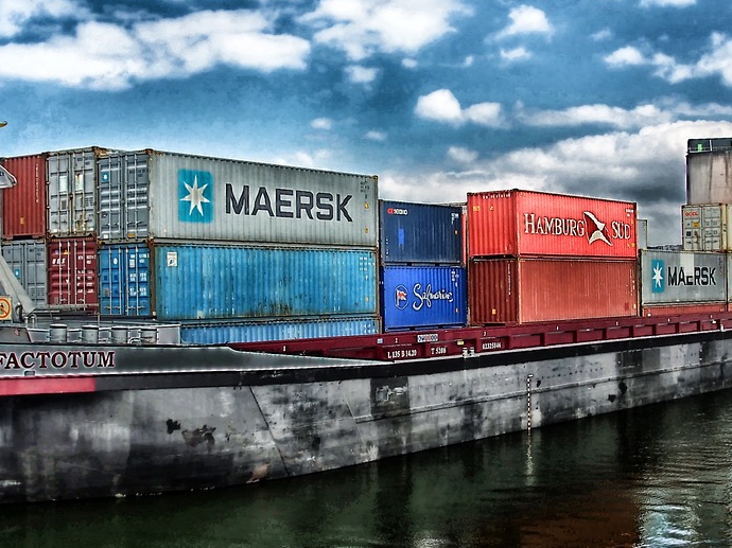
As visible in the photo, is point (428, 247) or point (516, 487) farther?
point (428, 247)

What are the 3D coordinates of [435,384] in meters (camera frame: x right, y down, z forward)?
(2.04, 3.26, 25.41)

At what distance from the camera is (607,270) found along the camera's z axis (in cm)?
3534

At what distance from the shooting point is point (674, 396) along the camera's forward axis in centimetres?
3638

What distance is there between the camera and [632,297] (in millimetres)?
36977

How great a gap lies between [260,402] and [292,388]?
3.34 feet

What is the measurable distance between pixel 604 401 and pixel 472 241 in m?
7.99

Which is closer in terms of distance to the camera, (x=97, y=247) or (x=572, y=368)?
(x=97, y=247)

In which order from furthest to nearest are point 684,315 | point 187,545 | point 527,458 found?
point 684,315, point 527,458, point 187,545

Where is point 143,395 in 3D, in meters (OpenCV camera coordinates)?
(-4.83, 2.66, 18.63)

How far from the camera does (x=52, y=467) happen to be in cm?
1810

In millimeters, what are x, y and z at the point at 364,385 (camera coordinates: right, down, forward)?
(-50, 3004, 23151)

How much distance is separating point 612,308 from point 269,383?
1954cm

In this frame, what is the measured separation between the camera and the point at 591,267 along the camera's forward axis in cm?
3439

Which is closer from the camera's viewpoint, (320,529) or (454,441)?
(320,529)

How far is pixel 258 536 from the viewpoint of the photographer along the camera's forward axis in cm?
1695

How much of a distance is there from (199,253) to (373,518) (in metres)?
7.61

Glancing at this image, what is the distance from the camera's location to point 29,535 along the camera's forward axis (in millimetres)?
16617

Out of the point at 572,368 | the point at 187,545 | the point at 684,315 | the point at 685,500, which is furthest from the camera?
the point at 684,315

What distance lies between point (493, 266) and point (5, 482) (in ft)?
59.7

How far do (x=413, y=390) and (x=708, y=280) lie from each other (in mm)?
24261

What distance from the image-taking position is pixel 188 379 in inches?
751

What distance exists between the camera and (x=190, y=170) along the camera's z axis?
21130 mm
